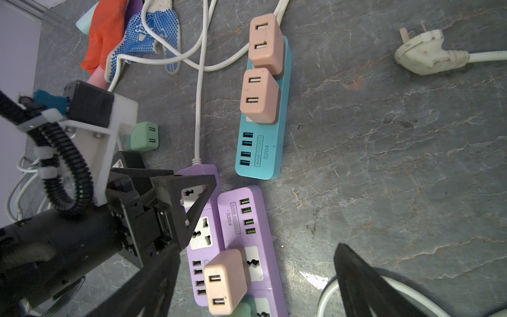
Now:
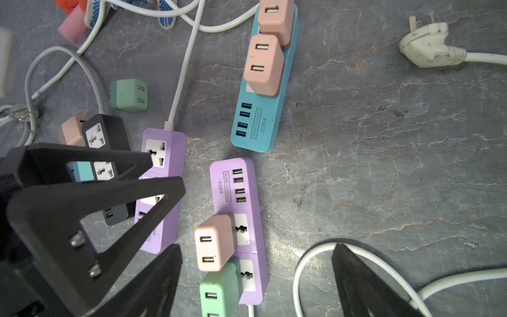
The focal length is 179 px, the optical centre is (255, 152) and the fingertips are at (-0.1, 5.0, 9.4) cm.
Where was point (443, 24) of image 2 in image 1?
[436, 31]
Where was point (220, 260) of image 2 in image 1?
[231, 301]
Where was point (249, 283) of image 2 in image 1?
out of view
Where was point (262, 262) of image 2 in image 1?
[280, 300]
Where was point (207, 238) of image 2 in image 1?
[217, 278]
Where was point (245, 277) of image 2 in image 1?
out of view
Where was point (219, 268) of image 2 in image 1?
[231, 311]
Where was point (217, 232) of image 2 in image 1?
[226, 270]
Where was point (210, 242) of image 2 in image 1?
[219, 282]
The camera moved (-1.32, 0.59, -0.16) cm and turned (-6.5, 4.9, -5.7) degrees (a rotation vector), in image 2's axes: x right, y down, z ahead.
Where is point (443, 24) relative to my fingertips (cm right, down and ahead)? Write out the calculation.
Match in image 1: (436, 31)
Lens distortion: small, but non-square pixels can throw off triangulation
Estimated depth: about 15.9 cm
Right of the camera: about 16.7 cm
Down from the camera: about -10.7 cm
Offset = (right, down, depth) - fingertips = (16.7, -10.7, 15.9) - (-0.1, 5.0, 9.4) = (16.8, -15.7, 6.5) cm
Between the fingers? no
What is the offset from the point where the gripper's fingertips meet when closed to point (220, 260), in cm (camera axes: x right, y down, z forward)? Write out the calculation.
Match in image 1: (231, 301)
Lens distortion: small
Without the rotation = (231, 301) rotated by (6.5, -4.9, 5.7) degrees = (205, 268)
Shift in x = 205 - 220 = -15 px
Pixels from centre = 205 - 255 = -50 px
Depth = (focal length * move right - pixels from centre * move ahead) / shift = (179 * (-1.32) - (-50) * (-0.16)) / (-15) = (-236.28 - 8) / (-15) = -244.28 / (-15) = 16.3 cm
Right of the camera: about -3.3 cm
Down from the camera: about 9.2 cm
Offset = (right, down, depth) - fingertips = (-3.3, 9.2, 16.3) - (-0.1, 5.0, 9.4) = (-3.2, 4.2, 6.9) cm
Between the fingers? no
